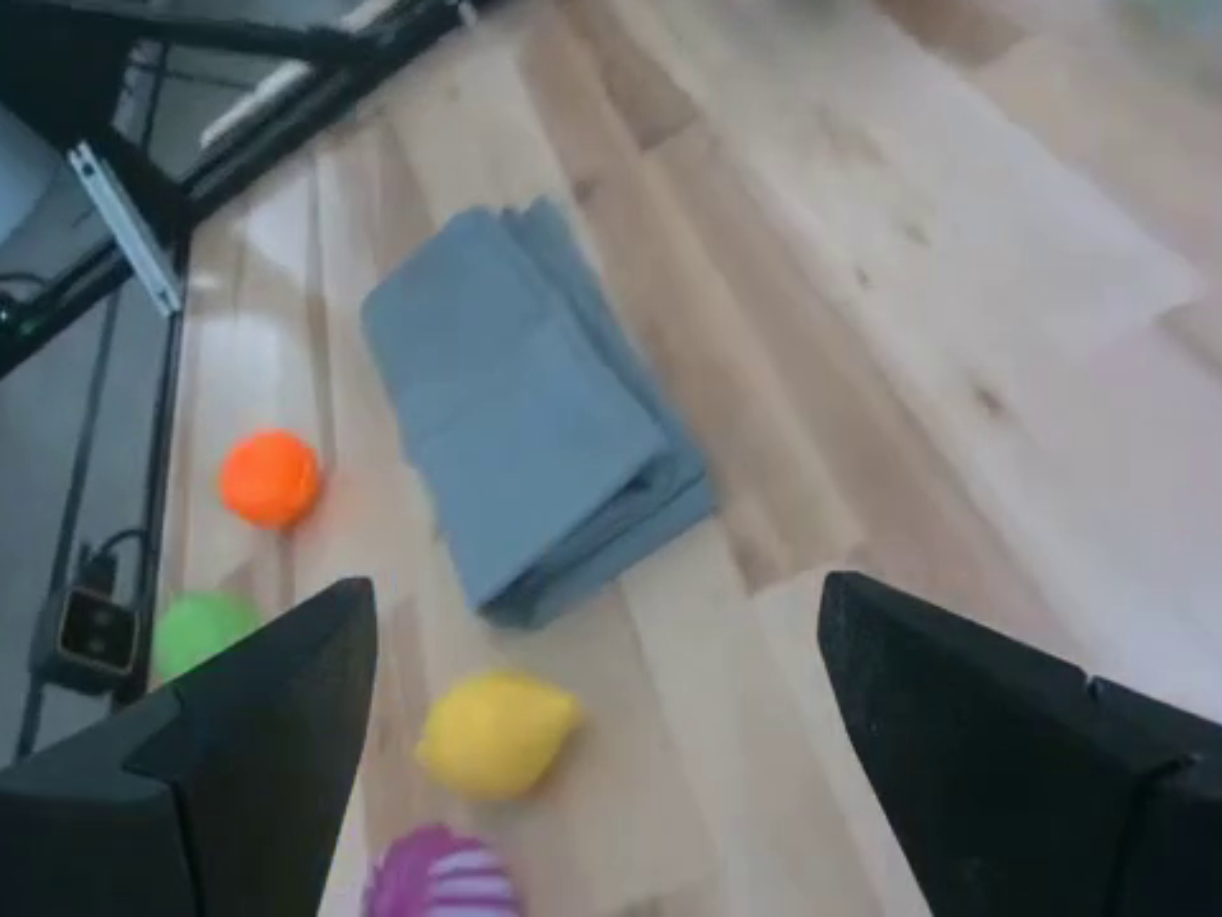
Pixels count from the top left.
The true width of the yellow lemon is 4 cm.
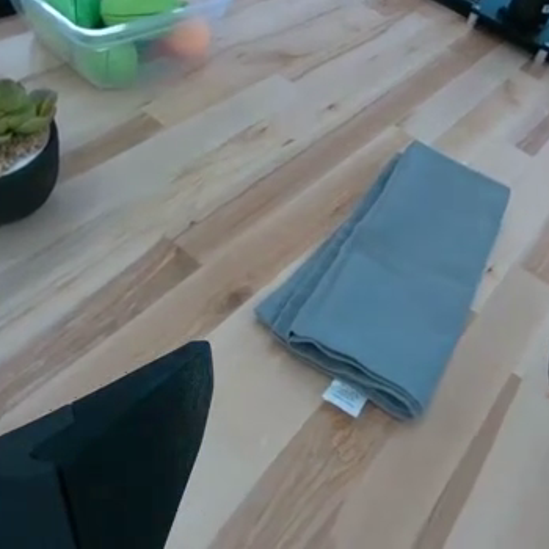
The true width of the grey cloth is 12 cm.
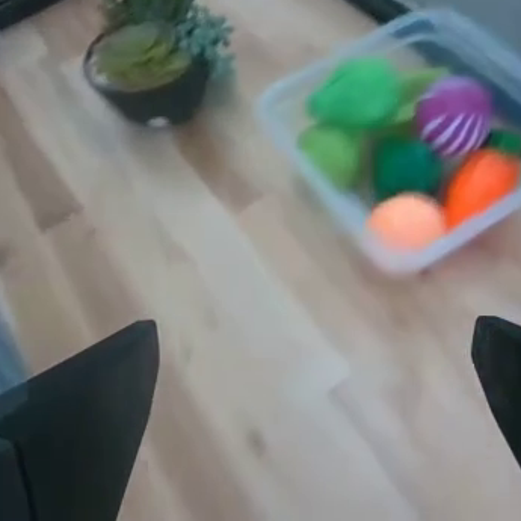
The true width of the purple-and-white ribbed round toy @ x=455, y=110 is 5 cm.
